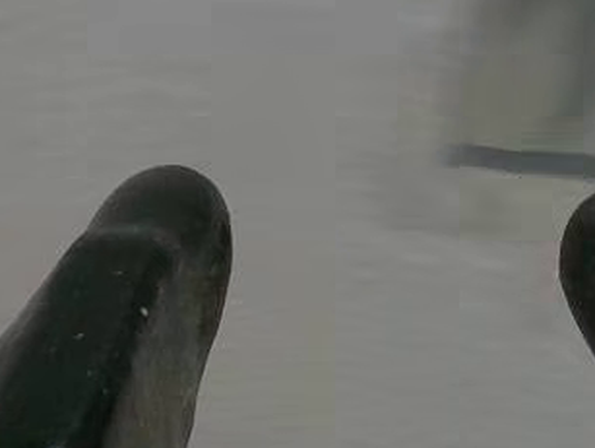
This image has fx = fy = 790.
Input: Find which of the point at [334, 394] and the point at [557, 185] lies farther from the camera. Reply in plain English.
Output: That's the point at [334, 394].
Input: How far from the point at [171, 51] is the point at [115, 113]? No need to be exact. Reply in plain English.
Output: It comes to 1 in.
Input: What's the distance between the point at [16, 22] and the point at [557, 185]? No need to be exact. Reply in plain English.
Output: It comes to 6 in.
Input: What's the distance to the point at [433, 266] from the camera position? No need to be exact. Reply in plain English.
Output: The depth is 9 in.
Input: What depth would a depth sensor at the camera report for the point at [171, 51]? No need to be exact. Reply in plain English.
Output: The point at [171, 51] sits about 8 in away.
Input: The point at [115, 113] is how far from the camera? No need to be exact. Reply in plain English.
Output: The point at [115, 113] sits about 9 in away.
